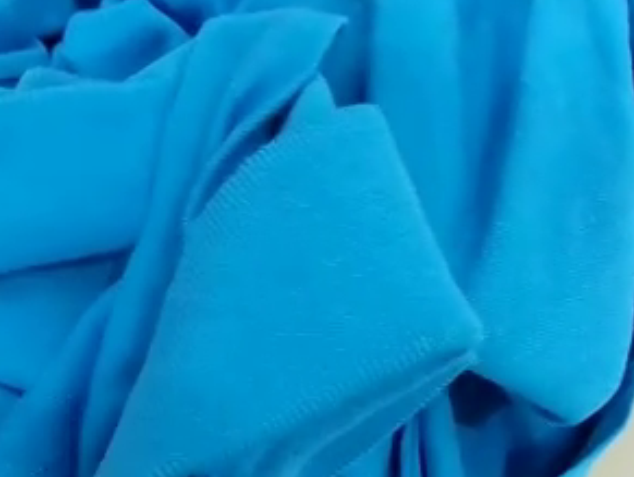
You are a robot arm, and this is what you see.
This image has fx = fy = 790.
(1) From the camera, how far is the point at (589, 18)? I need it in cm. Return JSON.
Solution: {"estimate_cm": 18.6}
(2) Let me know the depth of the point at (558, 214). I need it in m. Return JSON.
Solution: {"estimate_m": 0.177}
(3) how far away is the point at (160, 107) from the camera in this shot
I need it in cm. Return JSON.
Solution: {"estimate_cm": 15.7}
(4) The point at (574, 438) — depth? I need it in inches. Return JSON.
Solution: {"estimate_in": 8.3}
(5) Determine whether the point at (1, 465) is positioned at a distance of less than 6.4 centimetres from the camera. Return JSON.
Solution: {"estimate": false}
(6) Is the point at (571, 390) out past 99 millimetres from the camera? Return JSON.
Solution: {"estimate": true}
